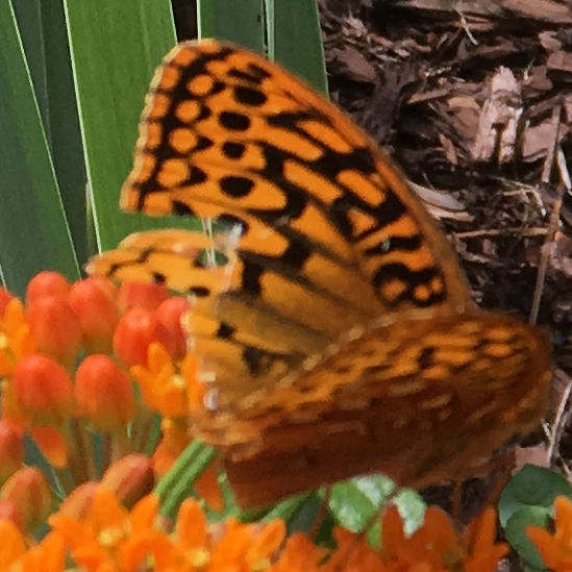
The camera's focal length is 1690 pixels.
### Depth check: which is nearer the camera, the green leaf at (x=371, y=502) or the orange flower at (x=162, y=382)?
The orange flower

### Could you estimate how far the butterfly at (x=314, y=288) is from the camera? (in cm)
15.5 centimeters

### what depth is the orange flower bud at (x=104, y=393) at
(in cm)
16.1 centimeters

